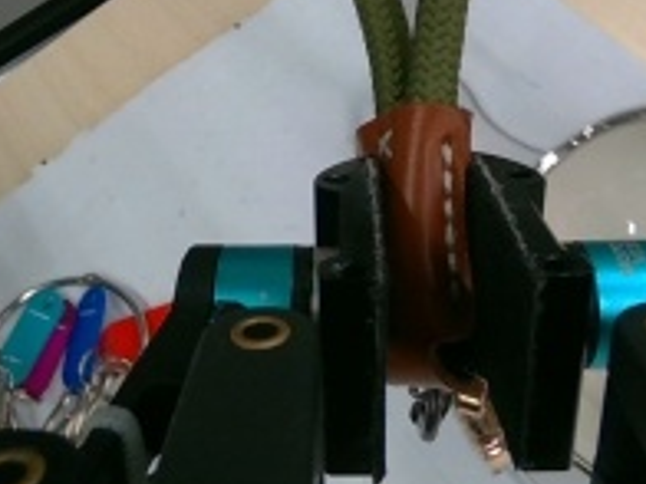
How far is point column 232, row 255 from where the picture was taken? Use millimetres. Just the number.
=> 89
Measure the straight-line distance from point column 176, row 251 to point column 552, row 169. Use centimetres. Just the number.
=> 18.8
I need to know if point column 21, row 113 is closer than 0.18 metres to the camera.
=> no
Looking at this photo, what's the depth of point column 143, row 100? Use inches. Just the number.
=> 15.3
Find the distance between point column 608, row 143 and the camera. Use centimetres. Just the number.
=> 24.2
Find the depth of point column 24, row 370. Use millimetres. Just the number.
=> 336
